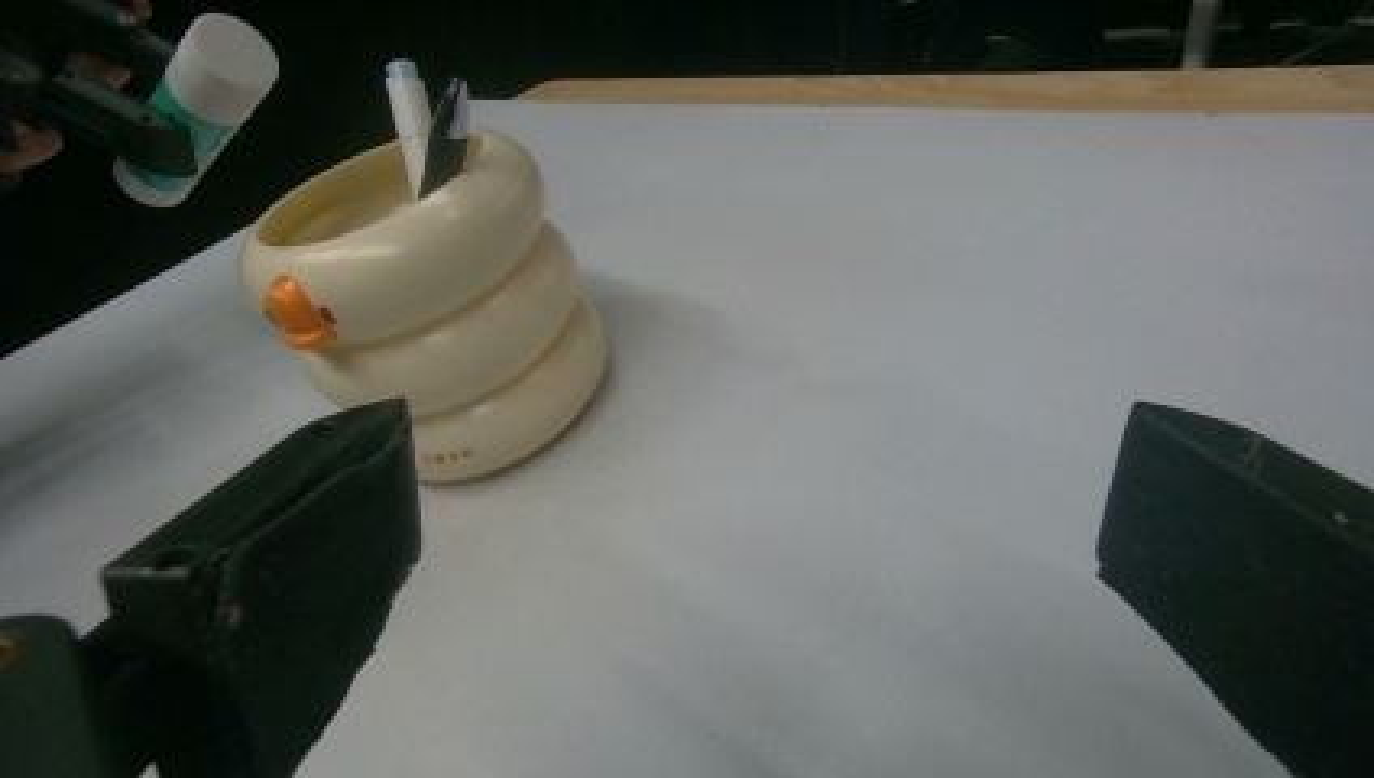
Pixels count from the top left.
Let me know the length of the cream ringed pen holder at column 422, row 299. Roughly 12.8cm.
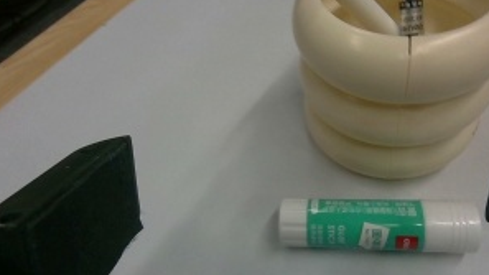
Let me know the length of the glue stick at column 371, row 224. Roughly 9.6cm.
